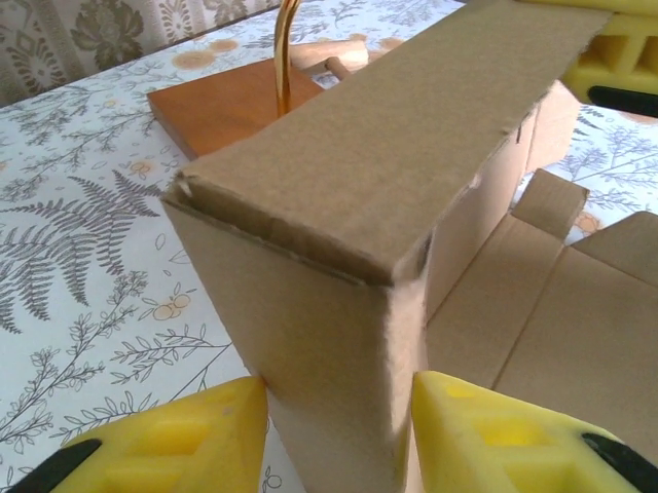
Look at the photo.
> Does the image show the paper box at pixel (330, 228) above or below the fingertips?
above
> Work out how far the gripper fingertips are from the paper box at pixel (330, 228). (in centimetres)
5.5
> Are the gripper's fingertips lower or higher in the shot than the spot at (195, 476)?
higher
